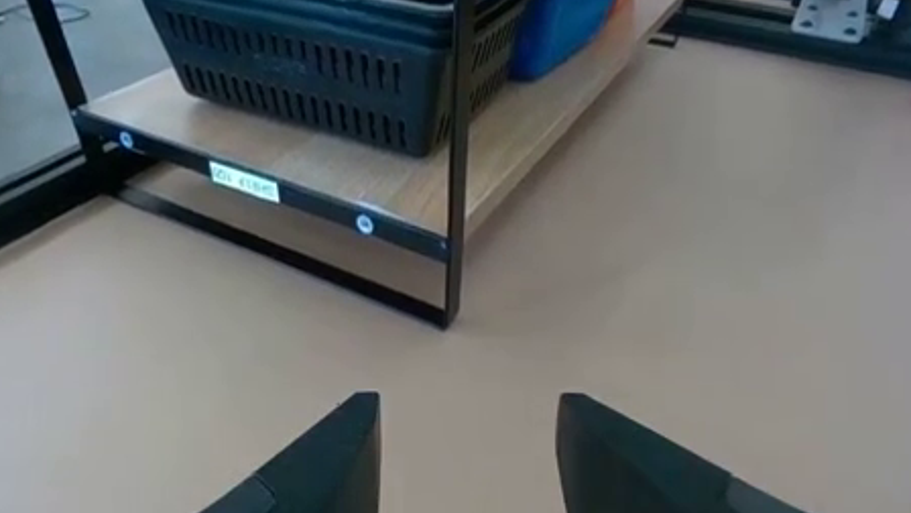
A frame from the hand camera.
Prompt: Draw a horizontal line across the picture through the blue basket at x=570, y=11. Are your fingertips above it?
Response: No

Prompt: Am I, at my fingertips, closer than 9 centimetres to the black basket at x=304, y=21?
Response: No

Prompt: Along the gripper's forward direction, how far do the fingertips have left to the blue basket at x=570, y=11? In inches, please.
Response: 11.4 inches

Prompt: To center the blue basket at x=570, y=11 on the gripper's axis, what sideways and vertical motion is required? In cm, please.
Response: Right 7.5 centimetres; up 8.4 centimetres

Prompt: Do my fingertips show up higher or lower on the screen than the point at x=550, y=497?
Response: Higher

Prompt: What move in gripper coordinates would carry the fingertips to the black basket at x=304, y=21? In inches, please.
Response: Left 2.1 inches; up 2.8 inches; forward 7.2 inches

